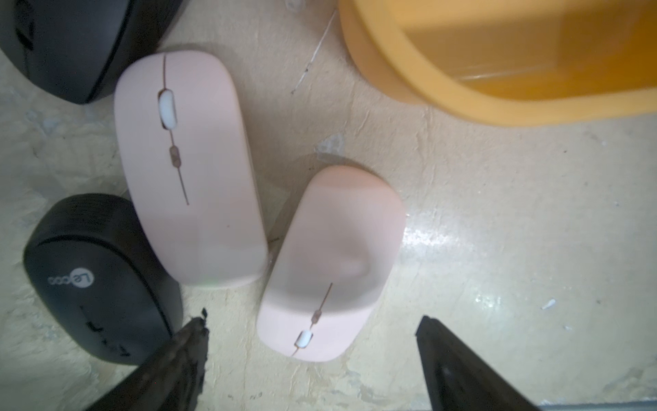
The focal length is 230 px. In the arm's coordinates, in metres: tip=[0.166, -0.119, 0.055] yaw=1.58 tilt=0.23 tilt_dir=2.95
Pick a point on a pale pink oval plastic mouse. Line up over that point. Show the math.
Pale pink oval plastic mouse: at (327, 232)
Going straight down, the gripper lands at: (316, 288)
Offset right in the image ≈ 0.005 m
Offset up in the image ≈ 0.029 m
Image right, in the arm's axes = (cos(yaw), sin(yaw)) = (cos(1.58), sin(1.58)) = (-0.009, 1.000)
Image up, in the arm's axes = (-sin(yaw), cos(yaw)) = (-1.000, -0.009)
Move = offset right × image right + offset up × image up = 0.005 × (-0.009, 1.000) + 0.029 × (-1.000, -0.009) = (-0.029, 0.005) m
New position = tip + move = (0.166, -0.119) + (-0.029, 0.005) = (0.137, -0.114) m
Length of the move = √((-0.029)² + 0.005²) = 0.029 m
Already lined up (within 0.02 m)? 0.029 ≥ 0.02, so no
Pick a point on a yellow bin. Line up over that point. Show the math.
Yellow bin: at (503, 62)
Going straight down, the gripper lands at: (316, 288)
Offset right in the image ≈ 0.089 m
Offset up in the image ≈ 0.104 m
Image right, in the arm's axes = (cos(yaw), sin(yaw)) = (cos(1.58), sin(1.58)) = (-0.009, 1.000)
Image up, in the arm's axes = (-sin(yaw), cos(yaw)) = (-1.000, -0.009)
Move = offset right × image right + offset up × image up = 0.089 × (-0.009, 1.000) + 0.104 × (-1.000, -0.009) = (-0.105, 0.088) m
New position = tip + move = (0.166, -0.119) + (-0.105, 0.088) = (0.061, -0.031) m
Length of the move = √((-0.105)² + 0.088²) = 0.137 m
Already lined up (within 0.02 m)? 0.137 ≥ 0.02, so no
